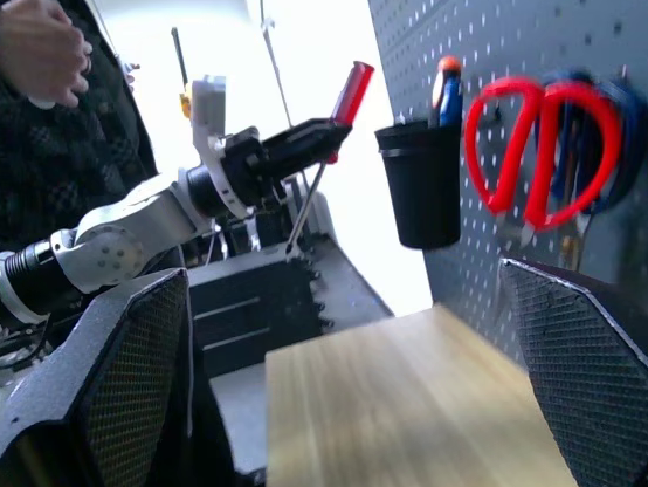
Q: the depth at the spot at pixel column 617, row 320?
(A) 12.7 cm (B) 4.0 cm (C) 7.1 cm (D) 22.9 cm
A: C
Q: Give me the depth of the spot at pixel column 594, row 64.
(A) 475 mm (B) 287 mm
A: B
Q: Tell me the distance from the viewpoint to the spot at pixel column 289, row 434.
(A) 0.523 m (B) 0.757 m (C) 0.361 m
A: A
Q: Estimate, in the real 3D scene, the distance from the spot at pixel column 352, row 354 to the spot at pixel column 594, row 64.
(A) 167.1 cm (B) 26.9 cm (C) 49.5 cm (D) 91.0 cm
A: C
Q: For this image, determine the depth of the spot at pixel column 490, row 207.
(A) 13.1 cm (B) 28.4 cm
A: B
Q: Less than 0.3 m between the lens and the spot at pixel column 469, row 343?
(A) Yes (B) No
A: B
